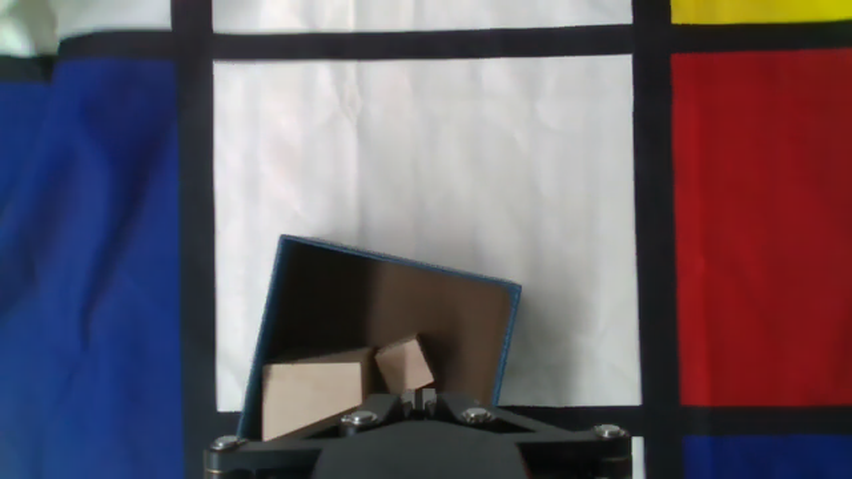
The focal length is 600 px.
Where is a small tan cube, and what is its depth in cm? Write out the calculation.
Location: (401, 359)
Edges: (383, 375), (425, 358)
Span in the image = sqrt((425 - 383)^2 + (375 - 358)^2) = 45 px
Actual span: about 3.0 cm
Depth = focal length * actual span / span in the image = 600 * 3.0 / 45 = 40.0 cm
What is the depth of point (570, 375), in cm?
41.8
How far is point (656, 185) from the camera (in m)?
0.420
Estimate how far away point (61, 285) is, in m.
0.426
